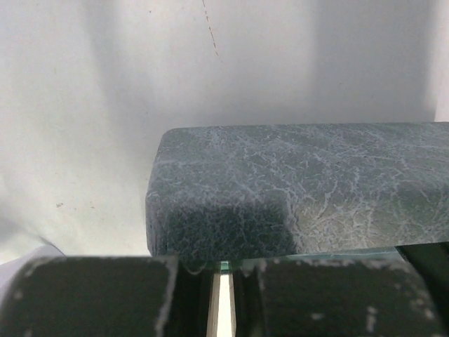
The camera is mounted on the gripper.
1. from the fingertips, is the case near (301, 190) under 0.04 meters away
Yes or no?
No.
